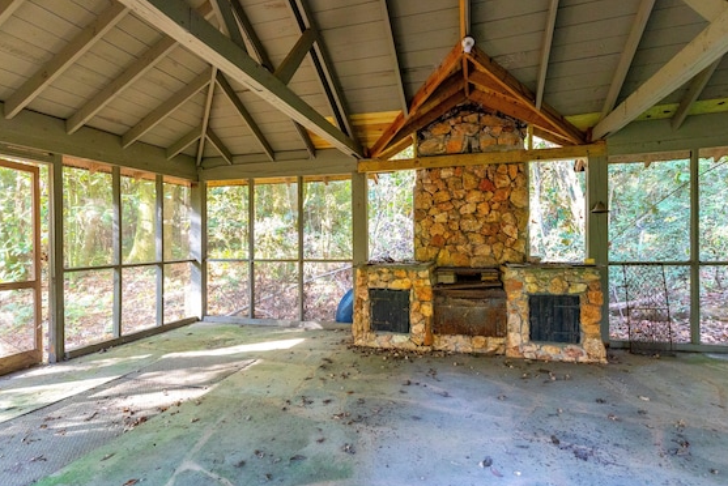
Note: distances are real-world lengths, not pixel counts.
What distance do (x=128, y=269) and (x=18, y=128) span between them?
261cm

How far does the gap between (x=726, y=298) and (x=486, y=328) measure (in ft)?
15.0

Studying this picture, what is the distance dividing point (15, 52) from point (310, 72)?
123 inches

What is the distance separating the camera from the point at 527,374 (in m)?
4.17

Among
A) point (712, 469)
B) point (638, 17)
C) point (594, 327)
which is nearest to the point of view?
point (712, 469)

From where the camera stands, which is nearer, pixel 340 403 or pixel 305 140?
pixel 340 403

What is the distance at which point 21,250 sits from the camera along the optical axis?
13.7 feet

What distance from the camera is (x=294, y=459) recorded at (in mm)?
2431

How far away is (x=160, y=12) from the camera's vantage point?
206 centimetres

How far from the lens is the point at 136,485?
2133 millimetres

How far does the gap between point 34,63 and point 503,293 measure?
6.12 meters

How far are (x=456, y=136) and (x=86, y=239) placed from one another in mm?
5937

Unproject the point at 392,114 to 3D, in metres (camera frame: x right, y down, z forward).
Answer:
(0.42, -1.93, 5.45)

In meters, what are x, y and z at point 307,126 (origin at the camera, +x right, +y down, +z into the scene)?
(-0.64, -1.31, 4.03)

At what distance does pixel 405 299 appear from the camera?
5.16 meters

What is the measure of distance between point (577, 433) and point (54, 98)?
647cm

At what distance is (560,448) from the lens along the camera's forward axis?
264 cm

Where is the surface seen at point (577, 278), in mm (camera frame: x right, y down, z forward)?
(2711, 465, 4730)

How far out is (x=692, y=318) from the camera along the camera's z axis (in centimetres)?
512

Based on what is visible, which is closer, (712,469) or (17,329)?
(712,469)

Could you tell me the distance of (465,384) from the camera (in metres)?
3.85

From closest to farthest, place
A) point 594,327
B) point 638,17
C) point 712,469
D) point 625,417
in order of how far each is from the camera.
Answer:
1. point 712,469
2. point 625,417
3. point 638,17
4. point 594,327

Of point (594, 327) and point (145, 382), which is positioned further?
point (594, 327)
